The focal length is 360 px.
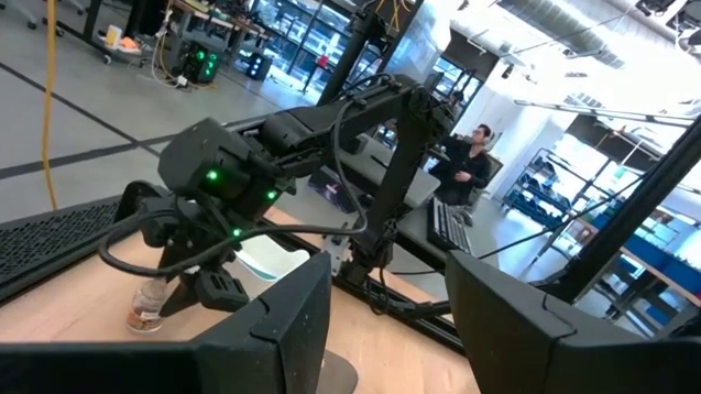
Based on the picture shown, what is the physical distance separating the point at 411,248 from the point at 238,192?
2.343 ft

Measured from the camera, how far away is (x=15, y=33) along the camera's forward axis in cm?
307.0

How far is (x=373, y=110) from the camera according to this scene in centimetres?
45.1

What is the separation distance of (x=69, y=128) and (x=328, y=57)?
11.327ft

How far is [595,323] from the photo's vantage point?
6.2 centimetres

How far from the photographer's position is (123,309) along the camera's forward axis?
43.3 centimetres

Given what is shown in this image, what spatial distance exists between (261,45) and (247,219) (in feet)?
17.674

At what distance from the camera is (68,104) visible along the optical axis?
257.5 centimetres

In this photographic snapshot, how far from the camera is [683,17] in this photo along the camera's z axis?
3.124m

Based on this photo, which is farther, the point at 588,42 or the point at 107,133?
the point at 588,42

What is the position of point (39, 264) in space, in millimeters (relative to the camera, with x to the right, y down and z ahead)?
(-357, 78, 406)

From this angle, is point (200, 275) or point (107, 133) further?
point (107, 133)

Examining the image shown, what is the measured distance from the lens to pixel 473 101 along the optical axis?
5.153 meters

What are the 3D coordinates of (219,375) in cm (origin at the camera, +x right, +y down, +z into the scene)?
(-1.5, 2.0, 3.9)

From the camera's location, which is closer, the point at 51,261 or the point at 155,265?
the point at 51,261

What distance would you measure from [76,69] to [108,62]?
0.630 m

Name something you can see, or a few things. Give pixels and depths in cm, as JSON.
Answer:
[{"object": "jar", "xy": [144, 310], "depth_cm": 40.7}, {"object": "table", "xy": [378, 324], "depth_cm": 67.9}]

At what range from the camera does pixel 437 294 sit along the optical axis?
94.4 cm
